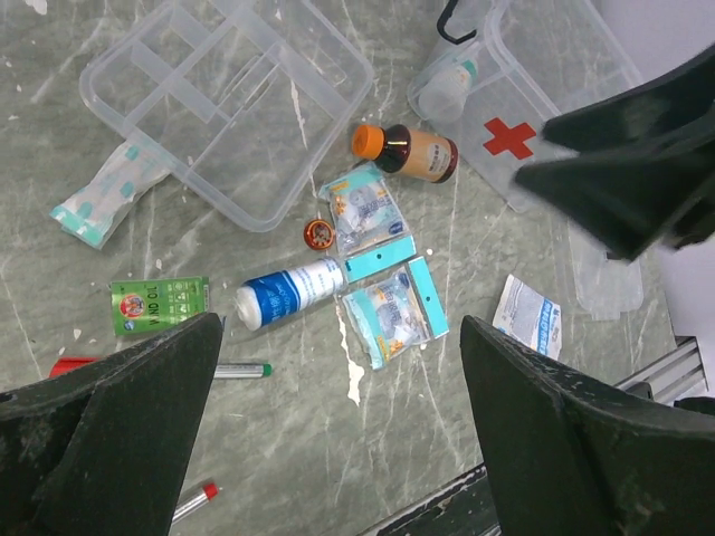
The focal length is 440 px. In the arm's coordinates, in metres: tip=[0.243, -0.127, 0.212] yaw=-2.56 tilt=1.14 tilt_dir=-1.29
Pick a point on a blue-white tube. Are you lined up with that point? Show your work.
Blue-white tube: pixel (266, 298)
Going straight down, the gripper lands at: (211, 338)
Offset right in the picture ≈ 0.028 m
Offset up in the picture ≈ 0.028 m
Picture right, in the arm's axes = (cos(yaw), sin(yaw)) = (cos(-2.56), sin(-2.56)) = (-0.836, -0.549)
Picture up, in the arm's axes = (-sin(yaw), cos(yaw)) = (0.549, -0.836)
Move = offset right · picture right + offset up · picture up = 0.028 · (-0.836, -0.549) + 0.028 · (0.549, -0.836) = (-0.008, -0.039) m
Target = tip + move = (0.243, -0.127) + (-0.008, -0.039) = (0.235, -0.166) m
Length of the move = √((-0.008)² + (-0.039)²) = 0.040 m
Lined up (within 0.02 m)? 0.040 ≥ 0.02, so no
